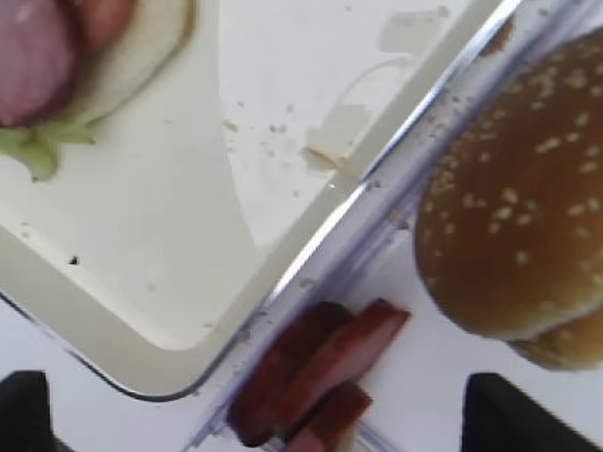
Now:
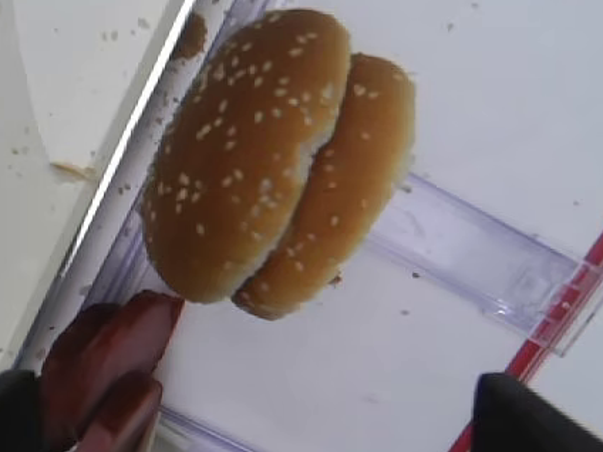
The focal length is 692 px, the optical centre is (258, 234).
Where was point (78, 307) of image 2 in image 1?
[297, 300]
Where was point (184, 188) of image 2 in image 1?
[508, 206]
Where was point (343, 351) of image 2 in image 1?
[582, 416]
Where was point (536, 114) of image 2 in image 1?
out of view
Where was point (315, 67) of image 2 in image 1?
out of view
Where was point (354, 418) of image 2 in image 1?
out of view
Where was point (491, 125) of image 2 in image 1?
out of view
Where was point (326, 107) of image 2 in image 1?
out of view
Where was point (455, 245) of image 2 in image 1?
out of view
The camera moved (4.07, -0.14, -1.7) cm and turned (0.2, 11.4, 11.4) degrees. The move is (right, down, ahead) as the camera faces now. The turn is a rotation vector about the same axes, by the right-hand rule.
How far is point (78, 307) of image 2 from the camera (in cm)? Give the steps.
In image 1: (297, 300)
Lens distortion: small
With the camera's turn undone = (297, 300) rotated by (-0.2, -11.4, -11.4) degrees = (172, 308)
Disparity in x = 172 - 78 = 94 px
Pixels from centre = 172 - 258 = -86 px
Depth = (focal length · move right - pixels from centre · move ahead) / disparity = (692 · 4.07 - (-86) · (-1.7)) / 94 = (2816.44 - 146.2) / 94 = 2670.24 / 94 = 28.4 cm
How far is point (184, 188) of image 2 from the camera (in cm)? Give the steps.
In image 1: (508, 206)
Lens distortion: small
With the camera's turn undone = (508, 206) rotated by (-0.2, -11.4, -11.4) degrees = (352, 176)
Disparity in x = 352 - 184 = 168 px
Pixels from centre = 352 - 258 = 94 px
Depth = (focal length · move right - pixels from centre · move ahead) / disparity = (692 · 4.07 - 94 · (-1.7)) / 168 = (2816.44 - (-159.8)) / 168 = 2976.24 / 168 = 17.7 cm
